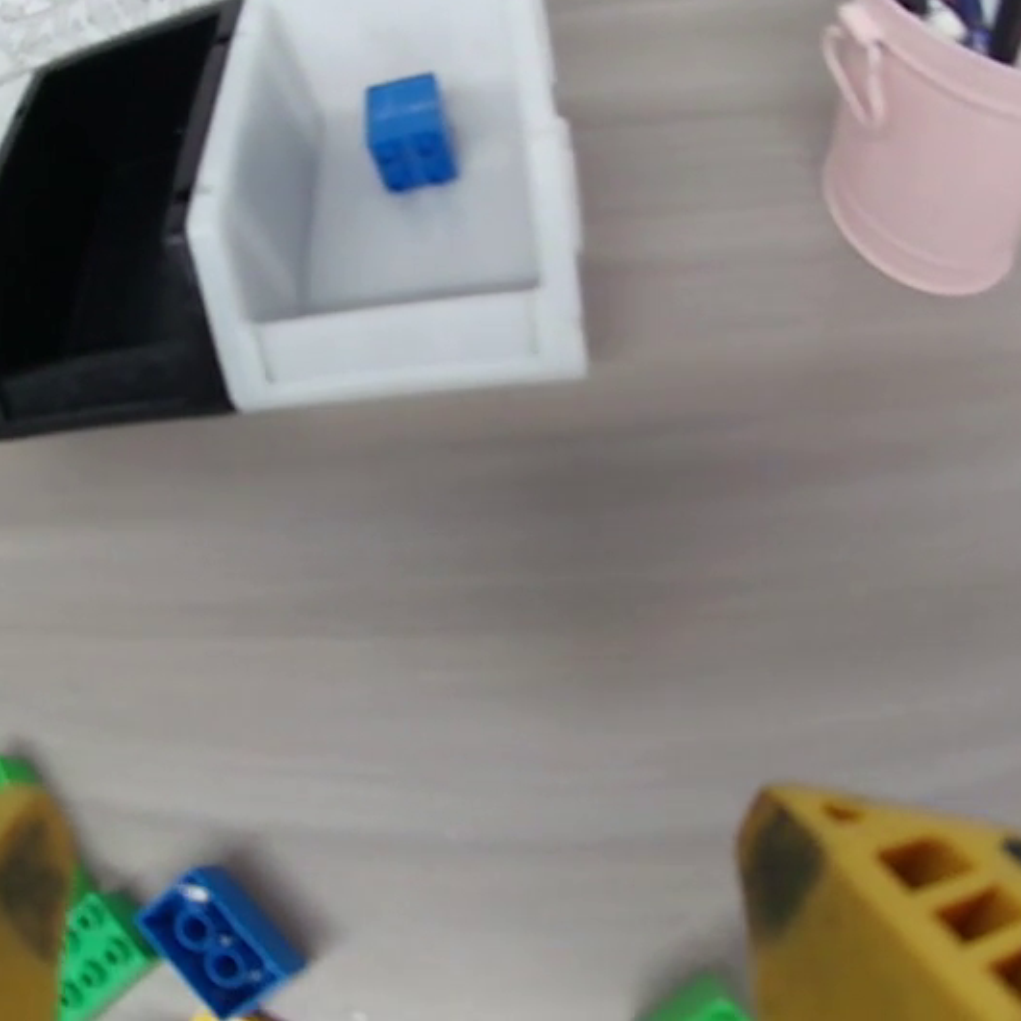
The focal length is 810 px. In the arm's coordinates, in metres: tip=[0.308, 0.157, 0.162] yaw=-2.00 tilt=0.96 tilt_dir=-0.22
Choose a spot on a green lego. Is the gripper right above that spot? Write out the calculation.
Green lego: pixel (106, 958)
Going straight down, the gripper lands at: (562, 819)
Gap right in the picture: about -0.148 m
Gap up in the picture: about -0.057 m
Picture right, in the arm's axes = (cos(yaw), sin(yaw)) = (cos(-2.00), sin(-2.00)) = (-0.416, -0.909)
Picture up, in the arm's axes = (-sin(yaw), cos(yaw)) = (0.909, -0.416)
Move = gap right * picture right + gap up * picture up = -0.148 * (-0.416, -0.909) + (-0.057) * (0.909, -0.416) = (0.010, 0.158) m
New position = tip + move = (0.308, 0.157) + (0.010, 0.158) = (0.318, 0.315) m
Length of the move = sqrt(0.010^2 + 0.158^2) = 0.158 m
Lined up (within 0.02 m)? 0.158 >= 0.02, so no
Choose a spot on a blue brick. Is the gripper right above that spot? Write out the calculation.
Blue brick: pixel (202, 925)
Going straight down, the gripper lands at: (562, 819)
Gap right in the picture: about -0.114 m
Gap up in the picture: about -0.039 m
Picture right, in the arm's axes = (cos(yaw), sin(yaw)) = (cos(-2.00), sin(-2.00)) = (-0.416, -0.909)
Picture up, in the arm's axes = (-sin(yaw), cos(yaw)) = (0.909, -0.416)
Move = gap right * picture right + gap up * picture up = -0.114 * (-0.416, -0.909) + (-0.039) * (0.909, -0.416) = (0.012, 0.120) m
New position = tip + move = (0.308, 0.157) + (0.012, 0.120) = (0.320, 0.277) m
Length of the move = sqrt(0.012^2 + 0.120^2) = 0.121 m
Lined up (within 0.02 m)? 0.121 >= 0.02, so no
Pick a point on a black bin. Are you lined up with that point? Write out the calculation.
Black bin: pixel (74, 308)
Going straight down, the gripper lands at: (562, 819)
Gap right in the picture: about -0.206 m
Gap up in the picture: about 0.218 m
Picture right, in the arm's axes = (cos(yaw), sin(yaw)) = (cos(-2.00), sin(-2.00)) = (-0.416, -0.909)
Picture up, in the arm's axes = (-sin(yaw), cos(yaw)) = (0.909, -0.416)
Move = gap right * picture right + gap up * picture up = -0.206 * (-0.416, -0.909) + 0.218 * (0.909, -0.416) = (0.284, 0.097) m
New position = tip + move = (0.308, 0.157) + (0.284, 0.097) = (0.592, 0.254) m
Length of the move = sqrt(0.284^2 + 0.097^2) = 0.300 m
Lined up (within 0.02 m)? 0.300 >= 0.02, so no
